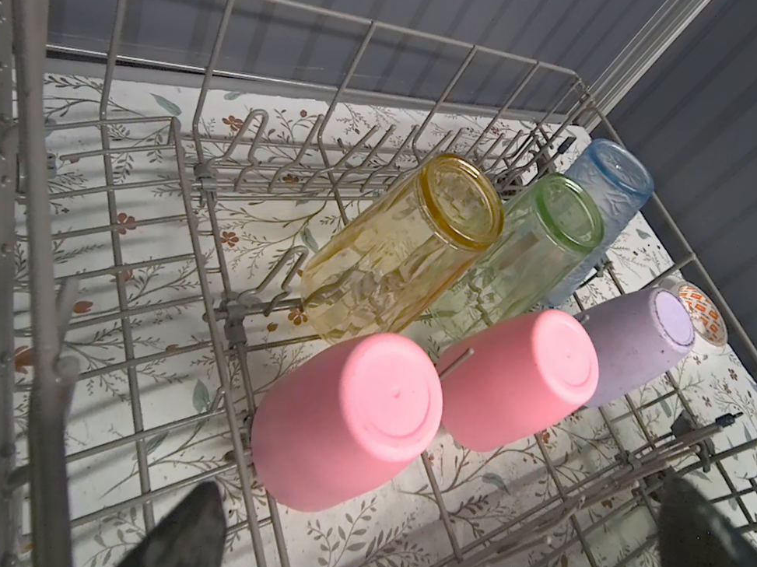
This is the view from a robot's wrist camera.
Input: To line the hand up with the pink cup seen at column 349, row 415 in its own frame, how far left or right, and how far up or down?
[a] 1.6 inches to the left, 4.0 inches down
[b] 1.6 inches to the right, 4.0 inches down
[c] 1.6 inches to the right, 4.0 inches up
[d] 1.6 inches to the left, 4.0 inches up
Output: [a] 1.6 inches to the left, 4.0 inches down
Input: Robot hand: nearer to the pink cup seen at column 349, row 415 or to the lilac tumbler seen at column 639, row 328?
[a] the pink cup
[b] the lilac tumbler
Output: [a] the pink cup
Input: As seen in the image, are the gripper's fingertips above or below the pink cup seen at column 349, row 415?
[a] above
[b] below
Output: [b] below
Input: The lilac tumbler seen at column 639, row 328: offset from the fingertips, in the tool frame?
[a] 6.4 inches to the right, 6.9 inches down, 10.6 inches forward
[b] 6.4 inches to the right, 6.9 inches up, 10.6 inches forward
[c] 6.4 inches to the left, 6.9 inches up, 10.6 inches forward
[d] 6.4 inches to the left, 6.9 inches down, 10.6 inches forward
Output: [a] 6.4 inches to the right, 6.9 inches down, 10.6 inches forward
